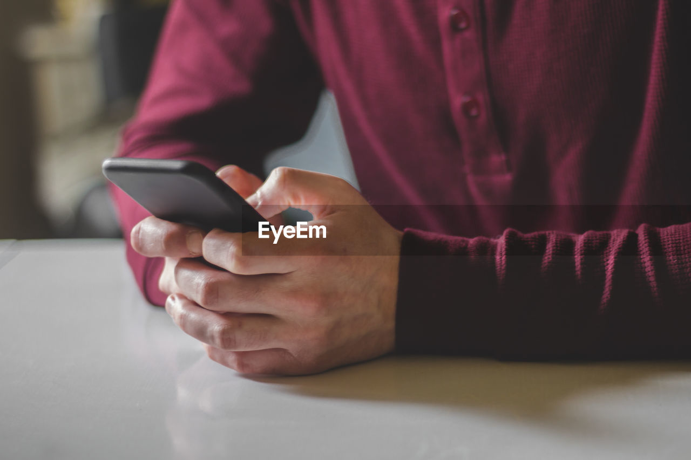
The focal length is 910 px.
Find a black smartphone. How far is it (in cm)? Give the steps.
Pixel: (182, 192)
Opposite edges: (103, 164), (263, 220)
Size in pixels = √((263 − 103)² + (220 − 164)²) = 170 px
Actual size ≈ 7.5 cm
Distance = focal length × actual size ÷ size in pixels = 910 × 7.5 ÷ 170 = 40.1 cm
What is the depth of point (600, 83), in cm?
52.2
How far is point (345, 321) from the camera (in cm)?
42.4
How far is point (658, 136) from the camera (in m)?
0.51
